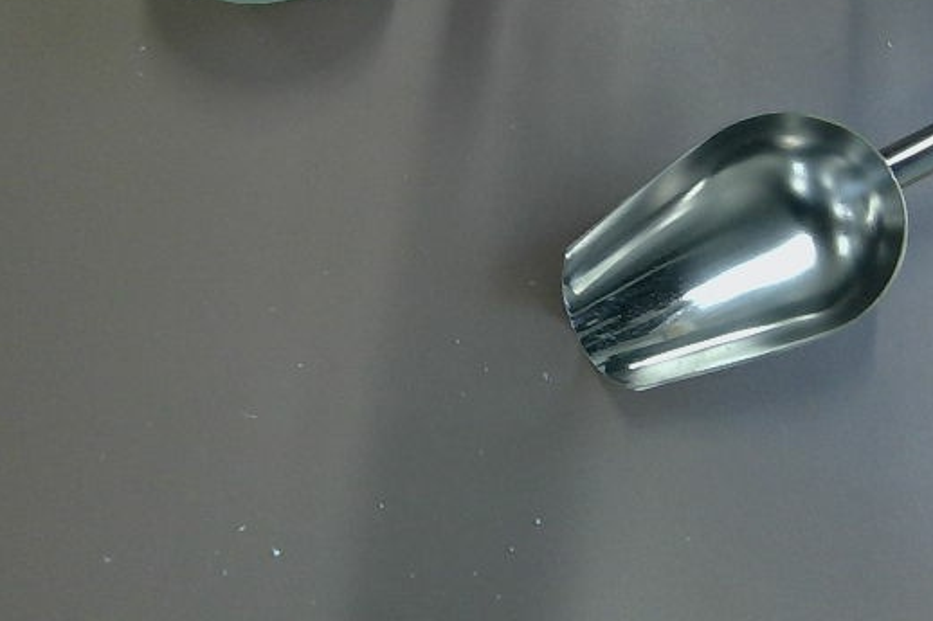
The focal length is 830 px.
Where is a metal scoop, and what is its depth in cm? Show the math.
Position in the image: (764, 242)
Endpoints: (816, 119), (876, 300)
Apparent span = √((876 − 816)² + (300 − 119)²) = 191 px
Actual span ≈ 7.8 cm
Distance from the camera = focal length × actual span ÷ apparent span = 830 × 7.8 ÷ 191 = 33.9 cm
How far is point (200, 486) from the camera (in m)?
0.379
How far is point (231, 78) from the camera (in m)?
0.423
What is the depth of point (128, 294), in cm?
40.2
